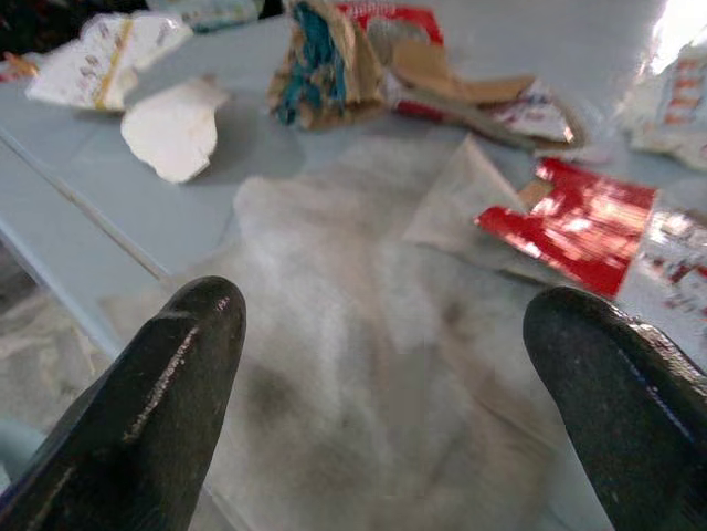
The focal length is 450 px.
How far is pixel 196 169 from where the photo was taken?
9.25 inches

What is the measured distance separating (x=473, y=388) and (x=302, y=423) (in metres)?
0.05

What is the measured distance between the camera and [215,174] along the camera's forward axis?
25.4 cm

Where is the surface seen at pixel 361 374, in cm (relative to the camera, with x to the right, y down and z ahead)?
(0.2, 3.6, 14.7)

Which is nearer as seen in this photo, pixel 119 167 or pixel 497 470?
pixel 497 470

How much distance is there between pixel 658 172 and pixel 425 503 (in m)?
0.22

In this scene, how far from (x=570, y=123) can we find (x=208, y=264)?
234 millimetres

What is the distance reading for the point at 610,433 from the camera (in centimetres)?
7.4

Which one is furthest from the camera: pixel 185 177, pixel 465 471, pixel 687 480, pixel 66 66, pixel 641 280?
pixel 66 66

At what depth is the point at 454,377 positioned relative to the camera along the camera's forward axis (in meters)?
0.14

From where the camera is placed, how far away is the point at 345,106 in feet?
0.92

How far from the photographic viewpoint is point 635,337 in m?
0.07

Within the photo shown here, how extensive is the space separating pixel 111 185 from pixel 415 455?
0.22 meters

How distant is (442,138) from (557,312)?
20.0 cm

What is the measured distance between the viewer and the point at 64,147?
11.30 inches

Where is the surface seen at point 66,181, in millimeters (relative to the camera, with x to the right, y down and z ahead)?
(-164, -46, 255)

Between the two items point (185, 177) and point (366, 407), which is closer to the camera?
point (366, 407)

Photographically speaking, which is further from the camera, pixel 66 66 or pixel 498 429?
pixel 66 66

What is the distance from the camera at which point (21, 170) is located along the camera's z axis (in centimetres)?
26.8

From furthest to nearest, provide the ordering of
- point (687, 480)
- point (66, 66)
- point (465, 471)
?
1. point (66, 66)
2. point (465, 471)
3. point (687, 480)

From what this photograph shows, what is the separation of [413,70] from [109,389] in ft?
1.06

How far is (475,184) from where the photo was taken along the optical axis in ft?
0.68

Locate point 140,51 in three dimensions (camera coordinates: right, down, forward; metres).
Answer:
(-0.137, -0.134, 0.286)
